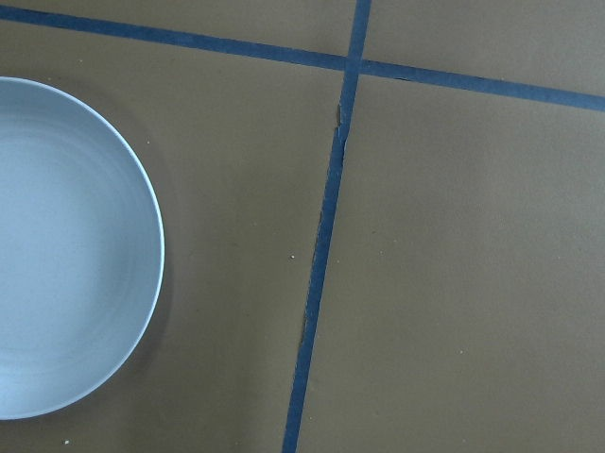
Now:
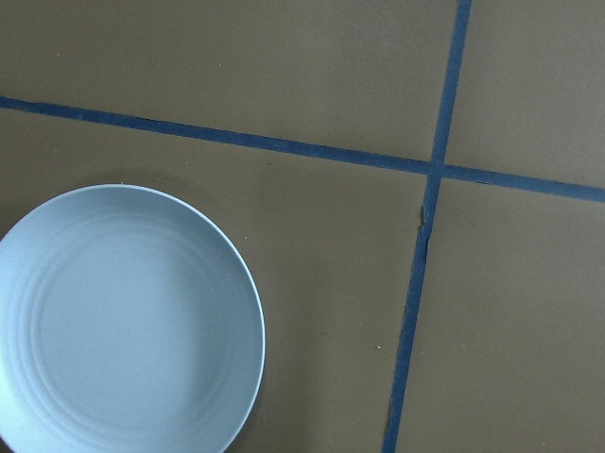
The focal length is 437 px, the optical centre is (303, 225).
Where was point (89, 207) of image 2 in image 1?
out of view
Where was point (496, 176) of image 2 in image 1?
[417, 71]
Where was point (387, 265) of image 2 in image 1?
[301, 169]
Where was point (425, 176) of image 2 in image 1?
[342, 73]
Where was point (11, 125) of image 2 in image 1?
out of view
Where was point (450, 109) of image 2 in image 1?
out of view
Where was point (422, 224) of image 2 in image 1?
[338, 124]
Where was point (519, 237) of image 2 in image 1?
[440, 137]
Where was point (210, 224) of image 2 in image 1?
[104, 123]
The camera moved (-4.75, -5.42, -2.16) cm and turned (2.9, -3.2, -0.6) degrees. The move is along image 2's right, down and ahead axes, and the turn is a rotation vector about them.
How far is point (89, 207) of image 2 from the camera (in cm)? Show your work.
Match in image 1: out of view, so can't triangulate
Estimated depth ≈ 33.4 cm
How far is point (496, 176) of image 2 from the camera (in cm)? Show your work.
Match in image 1: (417, 71)
Lens distortion: small
With the camera's turn undone = (417, 71) rotated by (-2.9, 3.2, 0.6) degrees = (443, 94)
Parallax in y = 94 - 176 = -82 px
Pixels from centre = 94 - 225 = -131 px
Depth = (focal length × move down - pixels from centre × move ahead) / parallax = (437 × (-5.42) - (-131) × (-2.16)) / (-82) = (-2368.54 - 282.96) / (-82) = -2651.5 / (-82) = 32.3 cm
